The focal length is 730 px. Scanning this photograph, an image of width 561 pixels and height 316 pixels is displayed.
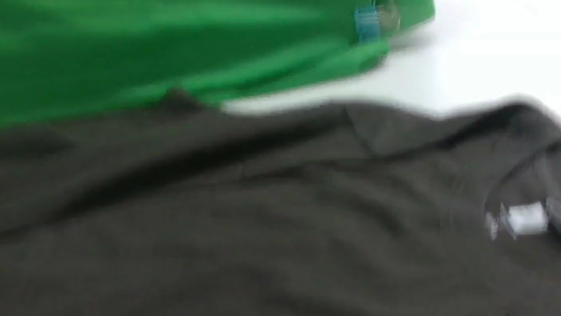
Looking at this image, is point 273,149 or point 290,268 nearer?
point 290,268

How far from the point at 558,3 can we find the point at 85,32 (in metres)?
0.438

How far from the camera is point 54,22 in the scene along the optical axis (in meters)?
0.623

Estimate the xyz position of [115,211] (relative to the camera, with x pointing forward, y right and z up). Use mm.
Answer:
(488, -110, -36)

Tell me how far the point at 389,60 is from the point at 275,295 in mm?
316

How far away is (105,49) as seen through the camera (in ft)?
2.074

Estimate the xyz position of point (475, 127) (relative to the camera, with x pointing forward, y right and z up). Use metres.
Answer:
(0.504, 0.135, 0.021)

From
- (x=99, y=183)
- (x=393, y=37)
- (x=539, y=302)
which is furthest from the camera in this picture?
(x=393, y=37)

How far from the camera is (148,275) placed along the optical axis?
16.62 inches

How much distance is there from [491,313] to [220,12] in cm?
37.5

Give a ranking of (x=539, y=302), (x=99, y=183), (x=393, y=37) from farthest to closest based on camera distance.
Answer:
(x=393, y=37), (x=99, y=183), (x=539, y=302)

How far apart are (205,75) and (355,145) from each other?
0.188 meters

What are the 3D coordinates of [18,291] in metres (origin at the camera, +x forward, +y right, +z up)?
(0.427, -0.153, -0.078)

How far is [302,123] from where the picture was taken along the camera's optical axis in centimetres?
53.7

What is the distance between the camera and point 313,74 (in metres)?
0.636

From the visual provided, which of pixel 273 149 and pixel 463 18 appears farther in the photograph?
pixel 463 18

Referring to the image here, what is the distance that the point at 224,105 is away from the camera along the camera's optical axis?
24.81 inches

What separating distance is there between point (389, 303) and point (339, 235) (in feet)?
0.218

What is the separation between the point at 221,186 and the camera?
19.40 inches

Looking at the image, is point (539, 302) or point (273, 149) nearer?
point (539, 302)

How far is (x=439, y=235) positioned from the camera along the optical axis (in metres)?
0.414

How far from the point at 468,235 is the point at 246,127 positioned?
0.632ft

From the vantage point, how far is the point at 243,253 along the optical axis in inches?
16.80
